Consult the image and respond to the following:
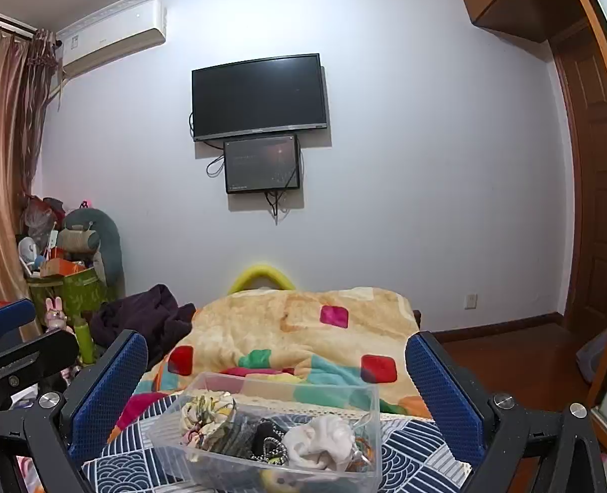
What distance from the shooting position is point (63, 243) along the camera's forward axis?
150.8 cm

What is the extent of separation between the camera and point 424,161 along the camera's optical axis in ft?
5.20

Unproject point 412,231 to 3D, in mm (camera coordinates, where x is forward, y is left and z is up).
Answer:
(1653, -608, 84)

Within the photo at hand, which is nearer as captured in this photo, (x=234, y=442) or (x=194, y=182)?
(x=234, y=442)

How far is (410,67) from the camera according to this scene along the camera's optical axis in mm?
1493

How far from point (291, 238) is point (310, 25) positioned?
4.172 ft

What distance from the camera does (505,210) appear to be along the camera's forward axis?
1.61 m

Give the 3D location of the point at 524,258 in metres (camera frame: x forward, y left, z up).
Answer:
(1.653, -1.459, -0.073)

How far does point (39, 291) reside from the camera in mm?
1296

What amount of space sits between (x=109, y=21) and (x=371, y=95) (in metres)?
1.79

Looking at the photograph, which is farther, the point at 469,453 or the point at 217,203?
the point at 217,203

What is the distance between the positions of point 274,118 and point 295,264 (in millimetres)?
794

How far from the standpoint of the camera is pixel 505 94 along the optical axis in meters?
1.48

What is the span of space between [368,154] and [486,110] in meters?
0.84

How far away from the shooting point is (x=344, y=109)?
1554mm

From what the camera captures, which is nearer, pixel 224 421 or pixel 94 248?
pixel 224 421

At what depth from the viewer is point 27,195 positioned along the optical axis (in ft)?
4.79

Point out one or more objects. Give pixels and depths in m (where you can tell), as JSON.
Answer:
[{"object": "floral scrunchie", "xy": [209, 418], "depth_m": 0.303}, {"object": "yellow ball", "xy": [279, 478], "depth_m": 0.243}, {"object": "white sock", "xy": [324, 438], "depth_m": 0.264}, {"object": "clear plastic bin", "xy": [364, 483]}, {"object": "orange patchwork blanket", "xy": [309, 328], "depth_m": 0.812}]
